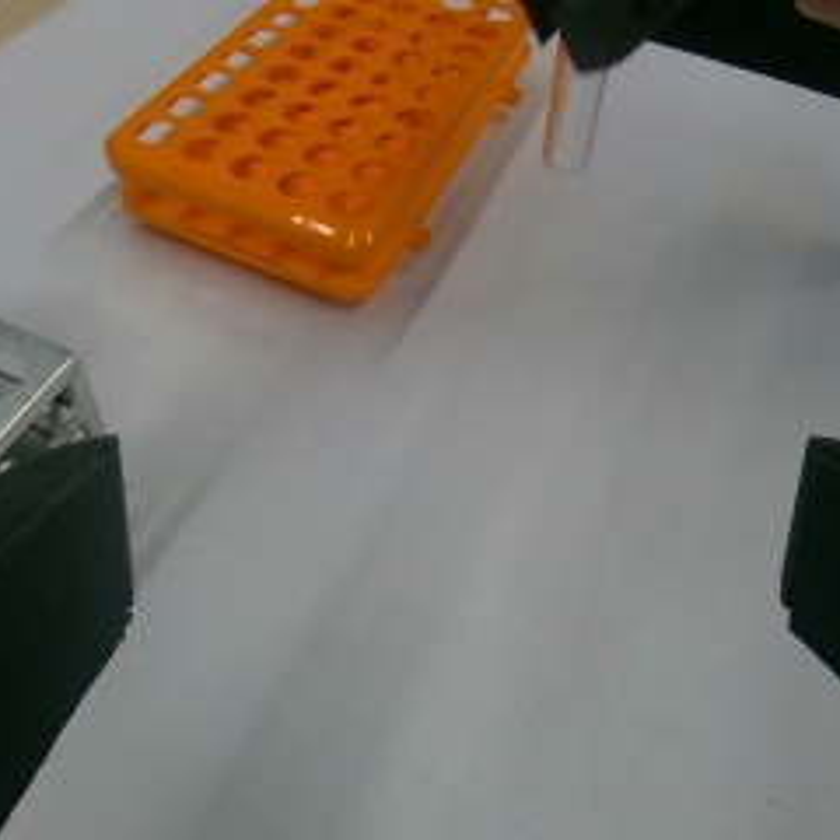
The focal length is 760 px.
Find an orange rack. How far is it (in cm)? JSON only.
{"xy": [320, 131], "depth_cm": 32.6}
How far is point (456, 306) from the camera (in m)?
0.342
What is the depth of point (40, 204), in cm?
35.3
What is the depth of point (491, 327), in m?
0.336
